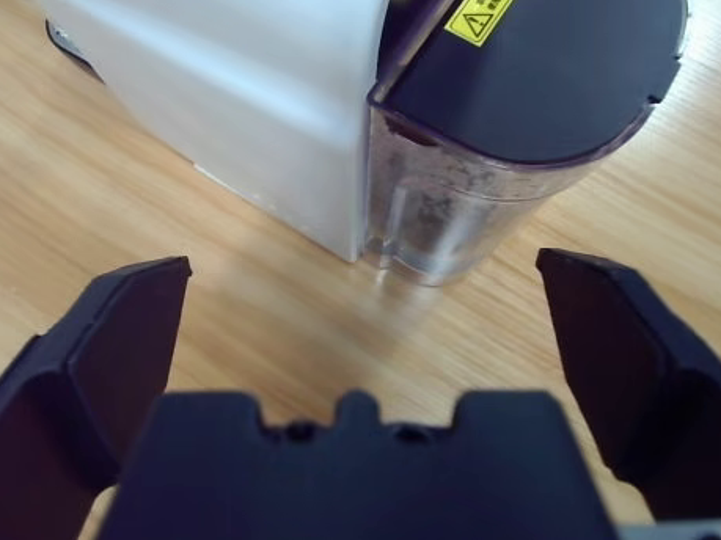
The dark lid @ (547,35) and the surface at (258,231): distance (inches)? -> Somewhere around 8.0 inches.
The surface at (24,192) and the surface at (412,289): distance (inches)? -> Somewhere around 10.2 inches.
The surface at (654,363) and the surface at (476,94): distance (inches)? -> Somewhere around 3.4 inches.
